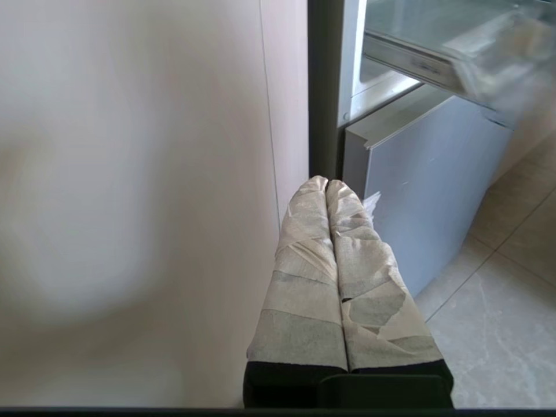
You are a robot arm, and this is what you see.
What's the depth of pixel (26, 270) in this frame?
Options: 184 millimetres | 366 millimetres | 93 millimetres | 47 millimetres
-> 366 millimetres
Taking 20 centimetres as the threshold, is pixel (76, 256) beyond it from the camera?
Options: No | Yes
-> Yes
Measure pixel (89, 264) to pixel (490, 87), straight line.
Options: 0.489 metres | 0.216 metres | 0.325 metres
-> 0.489 metres
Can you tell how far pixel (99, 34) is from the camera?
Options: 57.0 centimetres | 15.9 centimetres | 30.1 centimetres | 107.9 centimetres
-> 30.1 centimetres
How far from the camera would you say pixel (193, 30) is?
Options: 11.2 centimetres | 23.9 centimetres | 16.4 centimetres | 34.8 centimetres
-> 34.8 centimetres
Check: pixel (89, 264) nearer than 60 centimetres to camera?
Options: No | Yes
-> Yes
